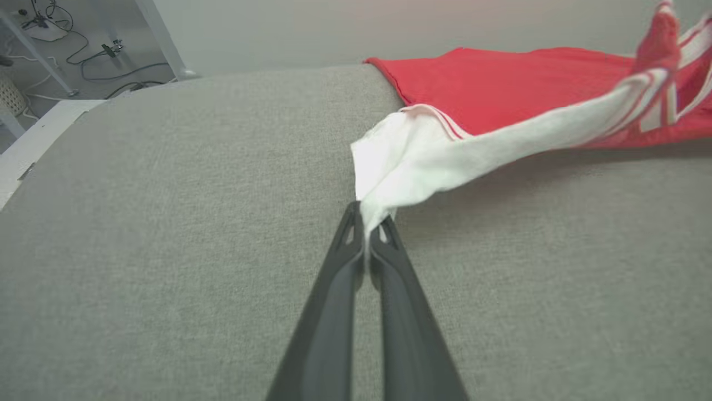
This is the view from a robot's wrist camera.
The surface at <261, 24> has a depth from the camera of 47.8 cm.
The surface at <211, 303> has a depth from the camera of 15.2 cm.
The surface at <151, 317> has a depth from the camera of 14.9 cm.
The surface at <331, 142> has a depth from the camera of 22.6 cm.
